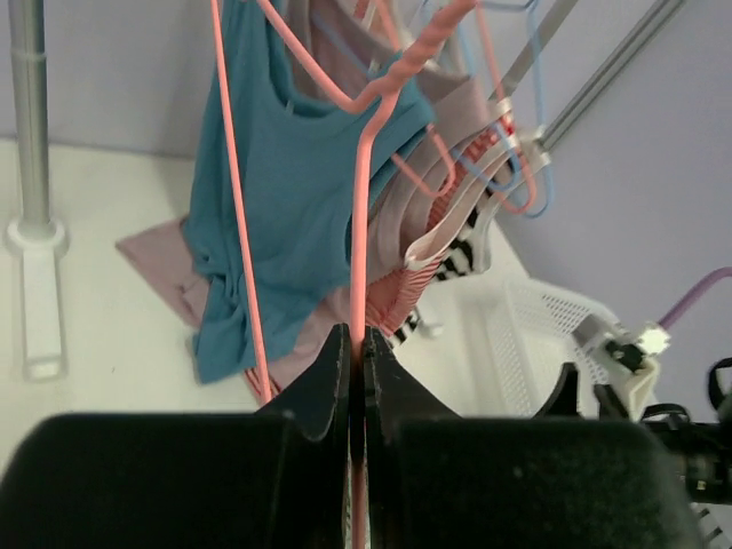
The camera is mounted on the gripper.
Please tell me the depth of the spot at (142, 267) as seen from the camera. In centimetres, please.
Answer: around 57.5 centimetres
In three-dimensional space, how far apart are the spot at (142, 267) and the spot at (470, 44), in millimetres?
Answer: around 610 millimetres
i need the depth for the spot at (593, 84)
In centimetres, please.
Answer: around 89.3 centimetres
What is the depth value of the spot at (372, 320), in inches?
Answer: around 25.3 inches
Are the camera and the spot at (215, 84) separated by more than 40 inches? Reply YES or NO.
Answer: NO
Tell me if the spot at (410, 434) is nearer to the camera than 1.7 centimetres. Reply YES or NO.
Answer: NO
